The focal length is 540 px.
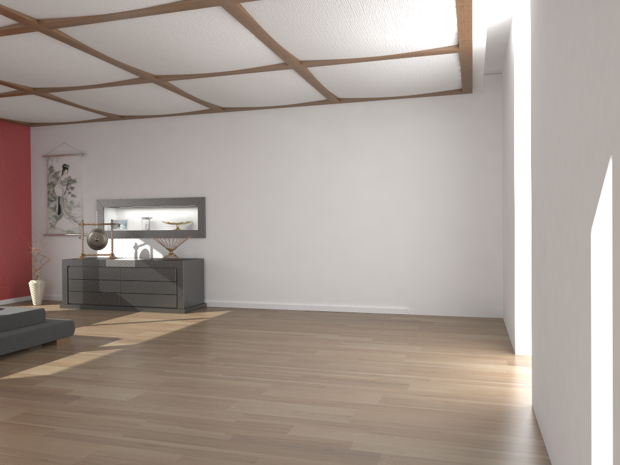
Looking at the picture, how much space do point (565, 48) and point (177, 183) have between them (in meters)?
5.60

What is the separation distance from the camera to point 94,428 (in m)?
2.63

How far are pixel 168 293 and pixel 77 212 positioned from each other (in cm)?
206

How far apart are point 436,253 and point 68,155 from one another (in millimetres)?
5021

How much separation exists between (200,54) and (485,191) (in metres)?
3.29

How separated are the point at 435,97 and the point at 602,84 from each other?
4753 mm

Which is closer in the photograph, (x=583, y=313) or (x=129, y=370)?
(x=583, y=313)

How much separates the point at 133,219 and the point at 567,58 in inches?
253

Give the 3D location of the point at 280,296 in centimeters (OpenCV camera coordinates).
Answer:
(-36, 77, 644)

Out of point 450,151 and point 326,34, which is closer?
point 326,34

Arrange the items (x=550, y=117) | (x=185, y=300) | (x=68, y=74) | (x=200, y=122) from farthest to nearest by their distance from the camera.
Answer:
(x=200, y=122) > (x=185, y=300) > (x=68, y=74) > (x=550, y=117)

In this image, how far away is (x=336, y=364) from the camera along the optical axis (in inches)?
151

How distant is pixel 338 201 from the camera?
6215 millimetres

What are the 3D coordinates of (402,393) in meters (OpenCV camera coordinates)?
(0.54, 0.95, 3.16)

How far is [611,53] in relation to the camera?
1230mm

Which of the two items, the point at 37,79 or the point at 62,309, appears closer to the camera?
the point at 37,79

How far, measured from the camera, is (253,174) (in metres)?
6.52

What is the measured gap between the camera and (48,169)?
24.2ft

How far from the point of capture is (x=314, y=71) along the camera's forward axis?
4807 mm

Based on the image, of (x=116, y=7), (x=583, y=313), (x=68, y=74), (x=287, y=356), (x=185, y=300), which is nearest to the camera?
(x=583, y=313)

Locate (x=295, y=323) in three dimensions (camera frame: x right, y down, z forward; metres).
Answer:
(-0.15, 0.93, 5.51)

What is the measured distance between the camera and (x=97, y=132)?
7166 mm

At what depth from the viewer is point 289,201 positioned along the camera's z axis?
6391mm
